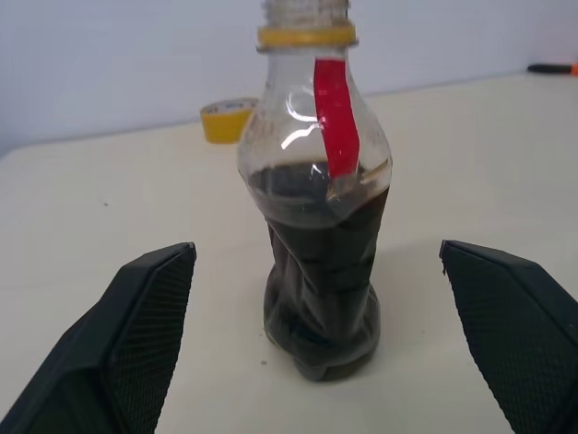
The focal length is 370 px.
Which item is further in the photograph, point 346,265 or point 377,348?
point 377,348

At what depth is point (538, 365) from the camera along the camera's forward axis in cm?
6.5

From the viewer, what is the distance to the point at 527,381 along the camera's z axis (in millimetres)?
67

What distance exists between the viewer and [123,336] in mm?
61

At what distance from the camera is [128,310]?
6.4 cm

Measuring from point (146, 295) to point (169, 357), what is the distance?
19 millimetres

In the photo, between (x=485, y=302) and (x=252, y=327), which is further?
(x=252, y=327)

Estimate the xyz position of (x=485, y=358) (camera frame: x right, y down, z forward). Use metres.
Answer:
(0.044, 0.032, 0.081)

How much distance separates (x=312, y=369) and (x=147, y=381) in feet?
0.337

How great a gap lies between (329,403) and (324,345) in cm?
2.5

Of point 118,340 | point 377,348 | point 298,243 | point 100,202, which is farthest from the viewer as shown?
point 100,202

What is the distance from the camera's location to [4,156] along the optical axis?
51.4 centimetres

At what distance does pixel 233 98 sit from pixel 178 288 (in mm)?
494

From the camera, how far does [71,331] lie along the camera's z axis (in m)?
0.062

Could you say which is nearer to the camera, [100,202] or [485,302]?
[485,302]

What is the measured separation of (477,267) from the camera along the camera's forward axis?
3.37 inches

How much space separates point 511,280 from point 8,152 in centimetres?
65.1

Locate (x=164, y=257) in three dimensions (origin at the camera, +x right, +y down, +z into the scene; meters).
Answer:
(-0.029, 0.009, 0.083)

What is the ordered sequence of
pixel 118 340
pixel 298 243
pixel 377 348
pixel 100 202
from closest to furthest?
1. pixel 118 340
2. pixel 298 243
3. pixel 377 348
4. pixel 100 202

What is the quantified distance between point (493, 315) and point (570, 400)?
0.020 meters

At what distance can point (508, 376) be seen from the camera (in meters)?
0.073

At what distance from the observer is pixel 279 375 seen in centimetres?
16.3

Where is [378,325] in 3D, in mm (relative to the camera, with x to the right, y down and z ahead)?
(42, 52, 171)
